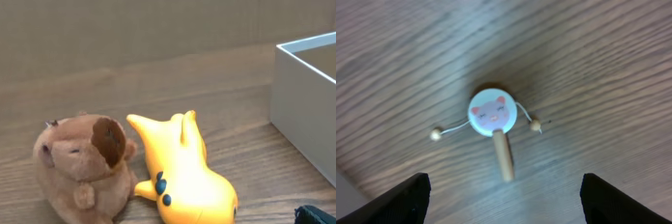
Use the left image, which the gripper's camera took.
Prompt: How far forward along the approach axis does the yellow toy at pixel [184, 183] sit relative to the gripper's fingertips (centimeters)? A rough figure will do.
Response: 12 cm

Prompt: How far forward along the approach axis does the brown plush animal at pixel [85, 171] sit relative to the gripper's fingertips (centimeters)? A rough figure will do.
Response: 13 cm

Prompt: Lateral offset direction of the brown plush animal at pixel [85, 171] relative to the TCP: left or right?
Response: left

